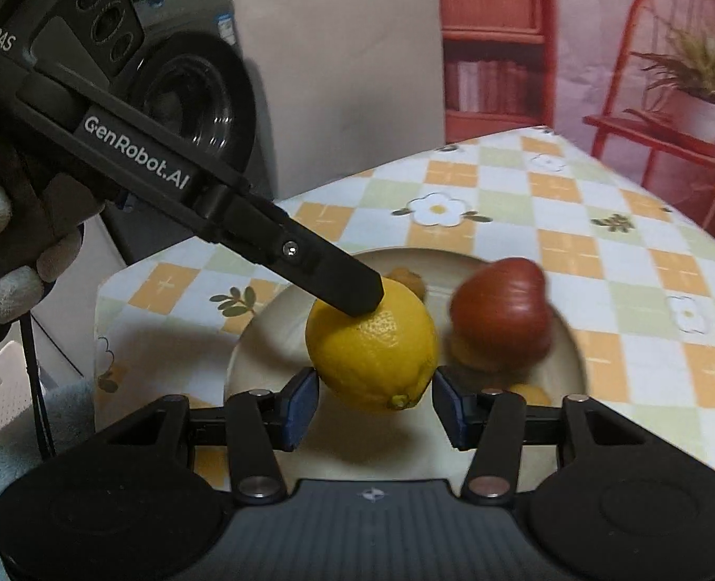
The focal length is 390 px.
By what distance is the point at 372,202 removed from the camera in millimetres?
360

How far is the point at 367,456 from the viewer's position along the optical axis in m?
0.18

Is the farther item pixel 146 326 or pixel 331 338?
pixel 146 326

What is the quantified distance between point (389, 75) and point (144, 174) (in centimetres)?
103.2

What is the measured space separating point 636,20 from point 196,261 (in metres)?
0.77

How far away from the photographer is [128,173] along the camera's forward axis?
85mm

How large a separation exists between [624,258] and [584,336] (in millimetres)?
104

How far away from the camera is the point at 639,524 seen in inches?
1.51

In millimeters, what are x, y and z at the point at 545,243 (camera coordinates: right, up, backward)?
(154, 38, -294)

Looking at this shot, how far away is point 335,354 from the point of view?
5.30 inches

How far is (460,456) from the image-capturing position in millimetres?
178

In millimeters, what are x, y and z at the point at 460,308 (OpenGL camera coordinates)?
(53, -10, -196)

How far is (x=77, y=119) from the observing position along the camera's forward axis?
0.08 metres

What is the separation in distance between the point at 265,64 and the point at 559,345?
116.7 centimetres

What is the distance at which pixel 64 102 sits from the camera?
7.3 centimetres

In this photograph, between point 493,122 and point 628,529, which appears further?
point 493,122

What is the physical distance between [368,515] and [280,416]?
0.05m

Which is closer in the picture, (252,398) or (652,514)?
(652,514)

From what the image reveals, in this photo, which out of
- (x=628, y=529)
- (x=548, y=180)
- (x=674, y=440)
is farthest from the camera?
(x=548, y=180)

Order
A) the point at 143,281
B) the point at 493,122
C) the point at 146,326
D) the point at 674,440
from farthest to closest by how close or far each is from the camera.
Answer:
the point at 493,122 → the point at 143,281 → the point at 146,326 → the point at 674,440

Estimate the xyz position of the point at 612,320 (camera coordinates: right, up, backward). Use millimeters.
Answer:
(176, -23, -229)

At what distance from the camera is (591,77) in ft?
1.75

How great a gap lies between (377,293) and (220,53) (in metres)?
1.03
